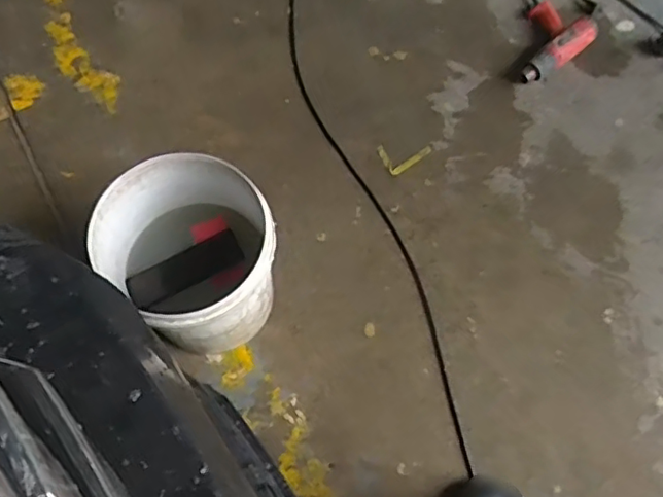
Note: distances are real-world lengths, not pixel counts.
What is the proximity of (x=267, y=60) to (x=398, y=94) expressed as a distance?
390 millimetres

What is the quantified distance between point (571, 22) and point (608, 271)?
76.8 centimetres

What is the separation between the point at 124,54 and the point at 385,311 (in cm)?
110.0

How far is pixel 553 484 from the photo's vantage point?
4.248ft

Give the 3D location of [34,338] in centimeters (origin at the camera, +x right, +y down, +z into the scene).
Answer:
(-26.6, 8.0, 54.8)

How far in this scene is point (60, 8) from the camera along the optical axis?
5.864 ft

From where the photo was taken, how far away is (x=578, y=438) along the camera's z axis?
1324 mm

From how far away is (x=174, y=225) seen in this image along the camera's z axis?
1205 mm

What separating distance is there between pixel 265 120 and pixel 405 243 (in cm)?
52.2

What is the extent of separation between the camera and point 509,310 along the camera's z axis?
1.47m

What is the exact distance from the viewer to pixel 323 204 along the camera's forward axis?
1522mm

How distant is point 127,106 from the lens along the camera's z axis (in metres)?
1.62

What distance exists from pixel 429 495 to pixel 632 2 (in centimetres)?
159.8

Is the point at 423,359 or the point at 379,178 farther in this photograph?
the point at 379,178

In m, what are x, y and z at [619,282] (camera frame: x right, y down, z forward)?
(0.688, 0.081, 1.454)

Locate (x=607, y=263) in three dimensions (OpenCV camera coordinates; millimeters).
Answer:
(671, 37, 1476)

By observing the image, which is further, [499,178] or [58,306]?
[499,178]

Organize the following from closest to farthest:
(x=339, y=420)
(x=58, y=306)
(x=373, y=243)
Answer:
(x=58, y=306)
(x=339, y=420)
(x=373, y=243)

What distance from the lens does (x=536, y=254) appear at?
152.1 cm

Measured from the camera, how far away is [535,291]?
1.48 meters

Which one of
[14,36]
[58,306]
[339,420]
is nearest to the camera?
[58,306]

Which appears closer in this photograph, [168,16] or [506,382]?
[506,382]

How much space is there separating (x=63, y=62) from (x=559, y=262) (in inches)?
55.87
